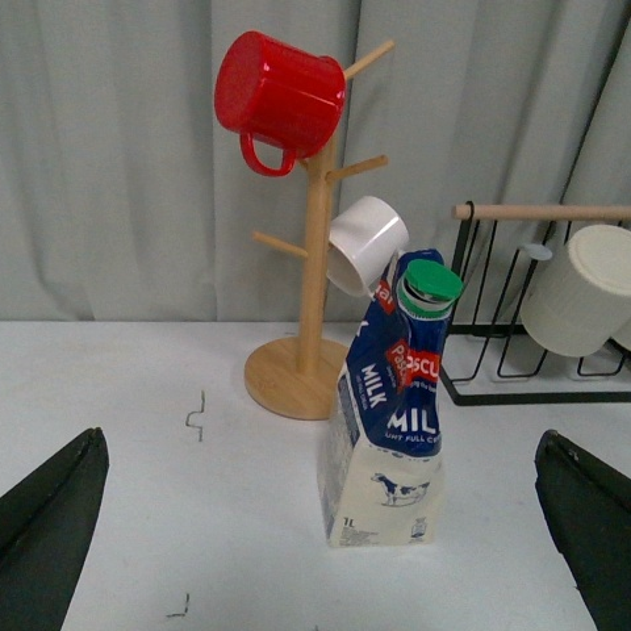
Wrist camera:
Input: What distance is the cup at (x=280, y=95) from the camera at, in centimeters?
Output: The range from the camera to the cup at (x=280, y=95) is 34.4 cm.
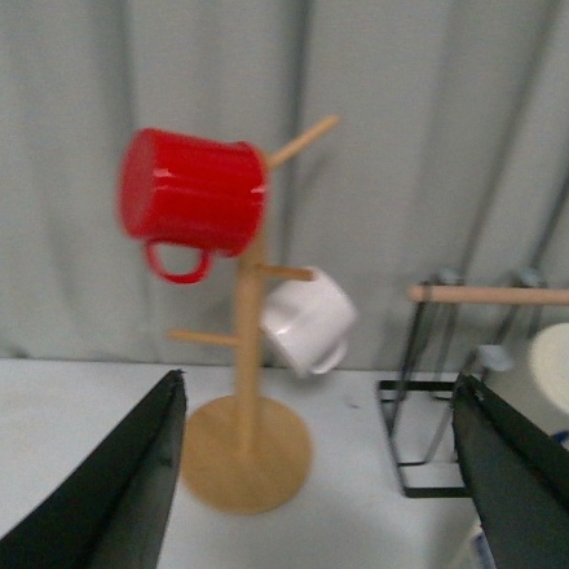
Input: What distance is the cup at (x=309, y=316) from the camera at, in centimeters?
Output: The range from the camera to the cup at (x=309, y=316) is 39.9 cm.
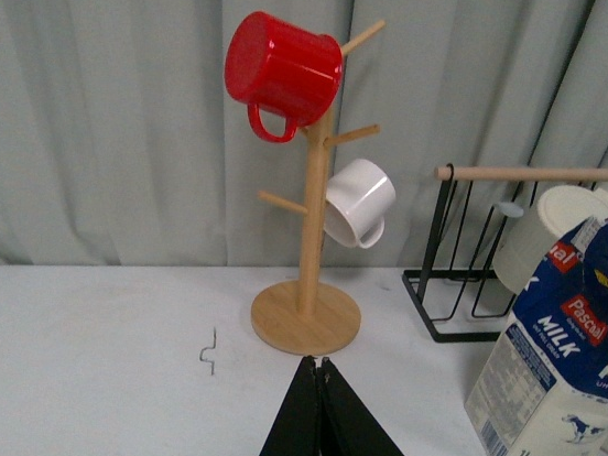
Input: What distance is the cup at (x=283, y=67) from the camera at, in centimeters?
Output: The range from the camera to the cup at (x=283, y=67) is 31.9 cm.
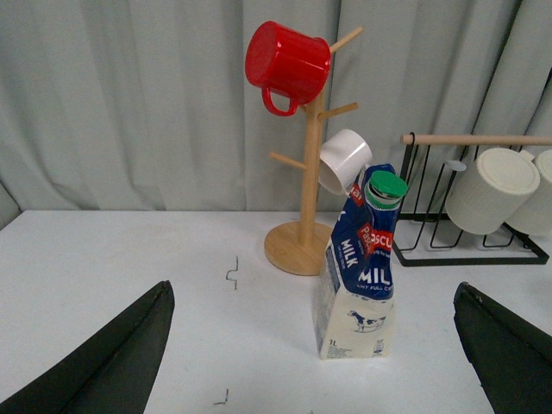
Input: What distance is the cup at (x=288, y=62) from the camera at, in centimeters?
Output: The range from the camera to the cup at (x=288, y=62) is 34.4 cm.
